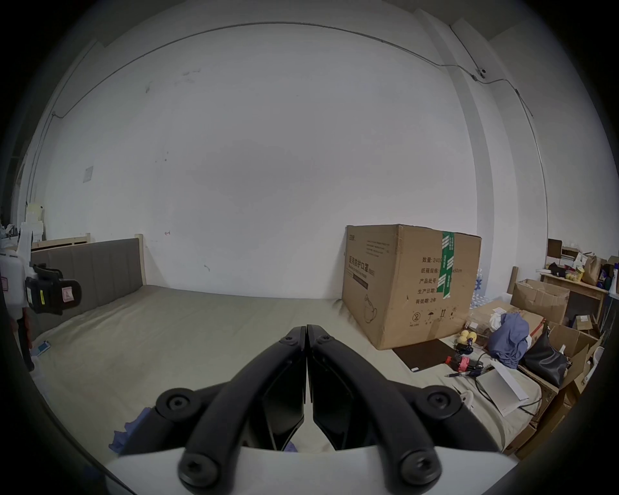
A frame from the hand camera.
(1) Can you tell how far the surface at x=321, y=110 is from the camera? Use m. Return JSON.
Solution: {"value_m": 1.078}
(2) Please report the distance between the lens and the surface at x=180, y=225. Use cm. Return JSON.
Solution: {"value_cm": 106.0}
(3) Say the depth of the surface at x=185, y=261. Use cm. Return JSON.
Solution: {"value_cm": 109.0}
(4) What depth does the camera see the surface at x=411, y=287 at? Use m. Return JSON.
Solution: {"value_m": 0.614}
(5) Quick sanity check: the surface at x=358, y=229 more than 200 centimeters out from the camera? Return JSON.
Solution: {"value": false}
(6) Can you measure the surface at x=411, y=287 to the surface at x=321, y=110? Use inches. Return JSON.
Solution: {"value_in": 50.0}
